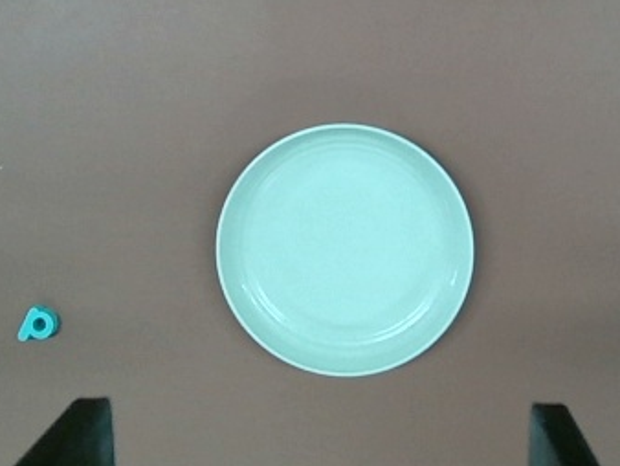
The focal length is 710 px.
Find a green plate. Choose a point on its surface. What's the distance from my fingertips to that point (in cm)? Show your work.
Where the fingertips would meet: pixel (328, 419), depth ~ 16.4 cm
Green plate: pixel (343, 235), depth ~ 56.3 cm
Forward = object depth - fingertip depth = 56.3 - 16.4 = 39.9 cm
Right of the fingertips ~ -1.4 cm
Down from the fingertips ~ 0.0 cm
Straight-line distance = sqrt(forward**2 + right**2 + down**2) = sqrt(39.9**2 + (-1.4)**2 + 0.0**2) = 39.9 cm
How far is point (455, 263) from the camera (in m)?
0.552
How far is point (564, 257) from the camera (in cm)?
56.5
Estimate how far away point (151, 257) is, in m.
0.579
